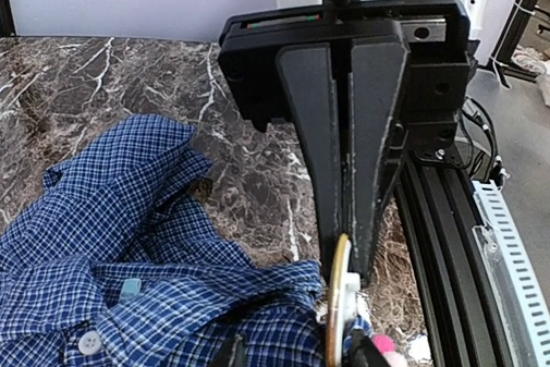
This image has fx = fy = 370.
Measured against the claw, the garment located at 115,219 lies left.
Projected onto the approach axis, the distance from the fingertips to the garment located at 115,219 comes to 16.3cm.
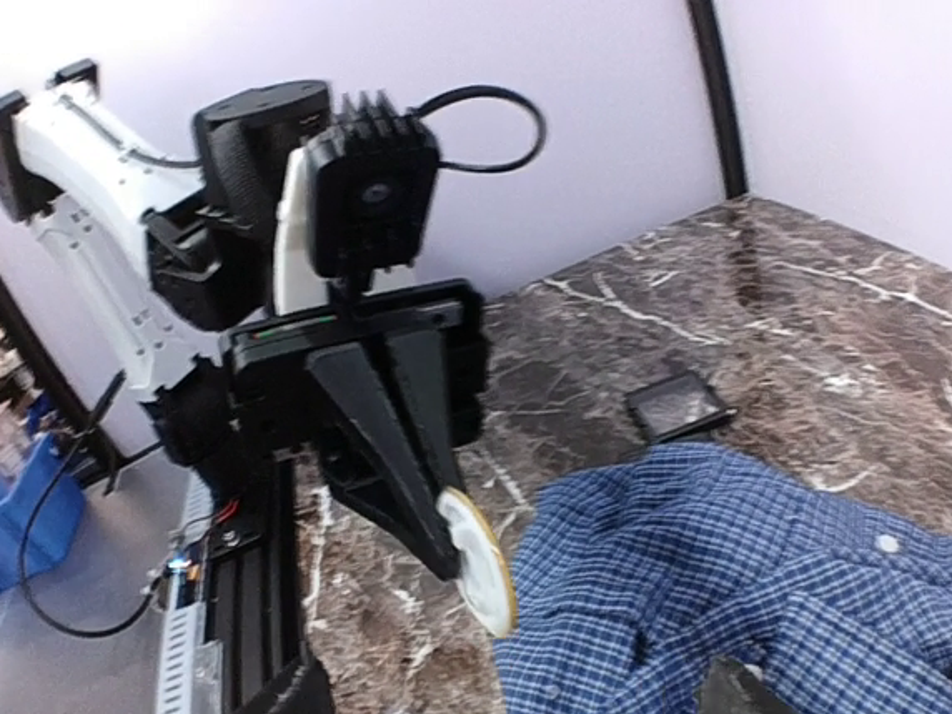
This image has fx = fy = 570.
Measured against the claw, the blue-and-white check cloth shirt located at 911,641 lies right.
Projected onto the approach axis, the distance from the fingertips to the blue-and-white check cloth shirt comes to 6.1cm.
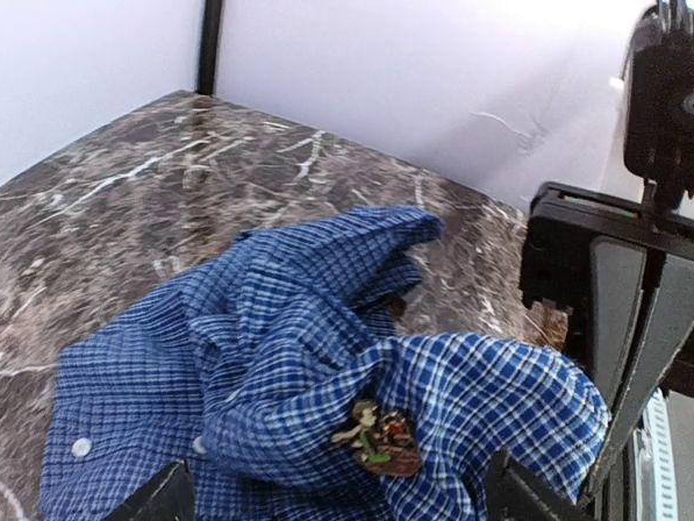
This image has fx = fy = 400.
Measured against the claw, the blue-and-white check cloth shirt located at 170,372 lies left.
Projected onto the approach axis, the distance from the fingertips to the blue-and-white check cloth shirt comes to 14.9cm.
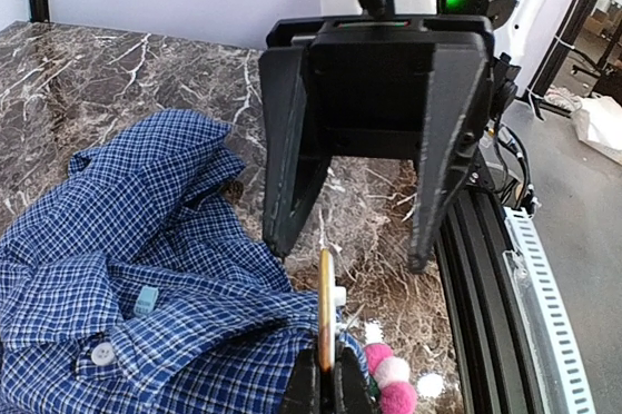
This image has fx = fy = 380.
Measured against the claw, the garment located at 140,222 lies left.
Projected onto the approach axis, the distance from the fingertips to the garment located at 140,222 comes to 15.0cm.
